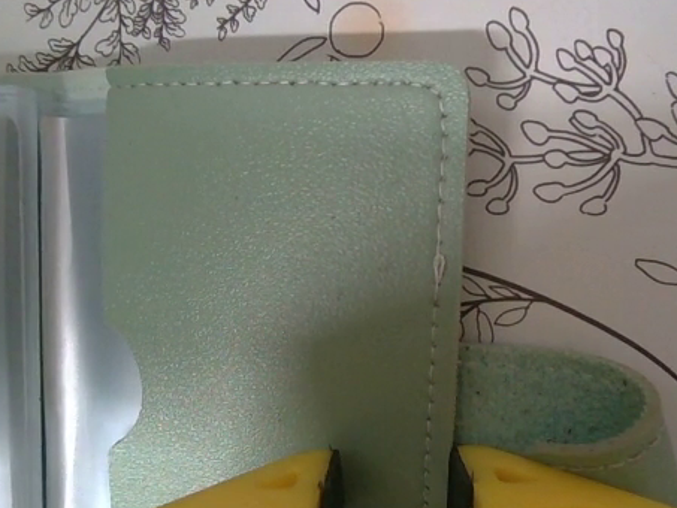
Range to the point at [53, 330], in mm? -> around 104 mm
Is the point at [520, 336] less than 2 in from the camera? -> no
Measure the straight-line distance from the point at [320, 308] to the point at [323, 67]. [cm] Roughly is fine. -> around 4 cm
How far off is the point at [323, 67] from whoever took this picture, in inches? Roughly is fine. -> around 3 in
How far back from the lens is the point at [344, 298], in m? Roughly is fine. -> around 0.09 m
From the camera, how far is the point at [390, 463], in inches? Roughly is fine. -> around 3 in
